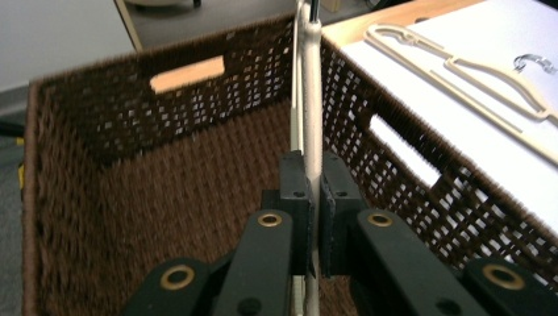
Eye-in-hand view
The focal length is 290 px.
Let me know how far beyond the spot at pixel (482, 263) the spot at pixel (204, 248) sits along the viewing direction. Answer in inches. No need to be exact.
Answer:
Something like 8 inches.
Which has the larger depth value, the spot at pixel (169, 127) or the spot at pixel (448, 196)?
Answer:
Farther: the spot at pixel (169, 127)
What depth would a depth sensor at the camera report for the spot at pixel (361, 285), in inches? No need to be exact.
Answer:
Somewhere near 3 inches.
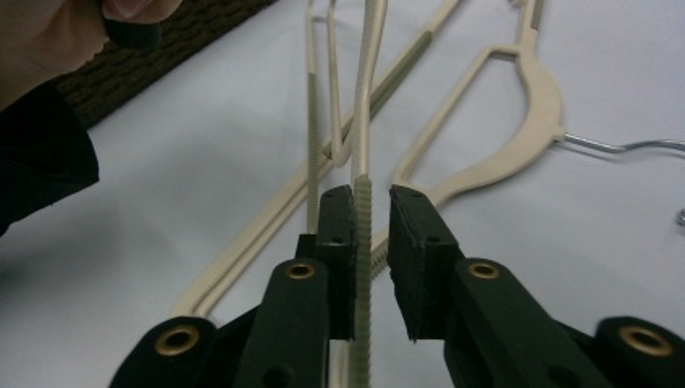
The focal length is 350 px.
Which has the larger depth value, the spot at pixel (231, 303) or the spot at pixel (168, 59)?
Answer:
Farther: the spot at pixel (168, 59)
What depth would a depth sensor at the camera report for the spot at pixel (537, 196), in inches? No need to be exact.
Answer:
Somewhere near 7 inches.
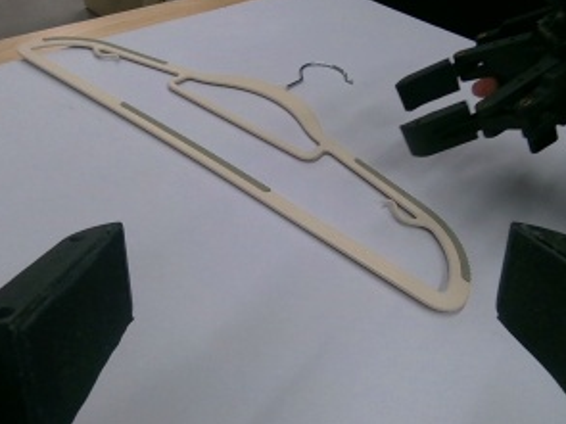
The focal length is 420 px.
Which has the larger depth value, the spot at pixel (48, 39) or the spot at pixel (532, 423)?
Answer:
Farther: the spot at pixel (48, 39)
What depth would a depth sensor at the camera report for the spot at pixel (336, 284), in inches? No need to be exact.
Answer:
Somewhere near 9 inches.
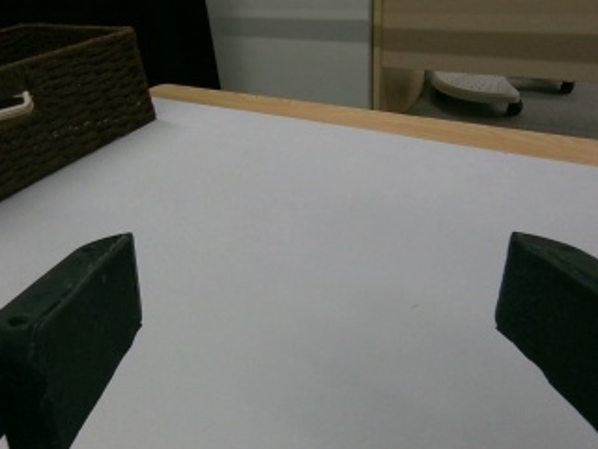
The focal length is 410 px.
Which has the larger depth value, the spot at pixel (288, 156) or the spot at pixel (19, 421)?
Answer:
Farther: the spot at pixel (288, 156)
What depth would a depth sensor at the camera report for the spot at pixel (157, 234), in inches? No need to be exact.
Answer:
Somewhere near 14 inches.
